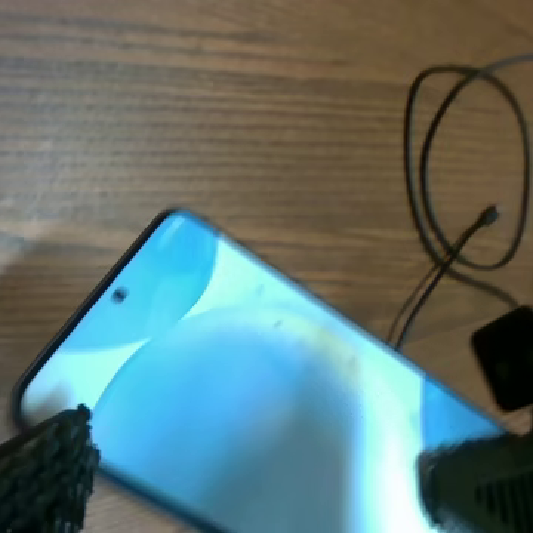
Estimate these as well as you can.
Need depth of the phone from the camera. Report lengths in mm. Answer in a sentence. It's about 127 mm away.
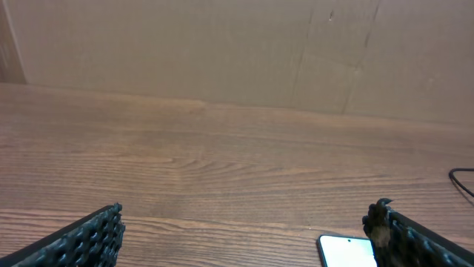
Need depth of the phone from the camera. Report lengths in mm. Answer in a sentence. It's about 274 mm away.
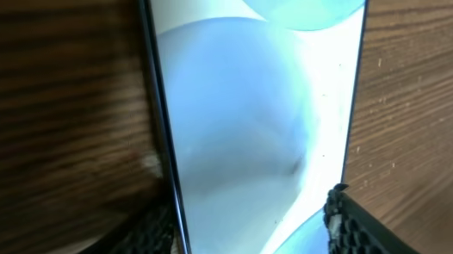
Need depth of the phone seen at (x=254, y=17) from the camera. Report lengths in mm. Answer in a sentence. It's about 80 mm away.
